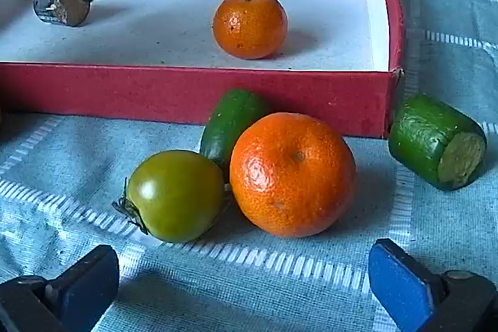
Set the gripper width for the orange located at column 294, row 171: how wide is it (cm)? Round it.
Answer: 4
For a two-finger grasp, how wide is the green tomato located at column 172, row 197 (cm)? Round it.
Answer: 3
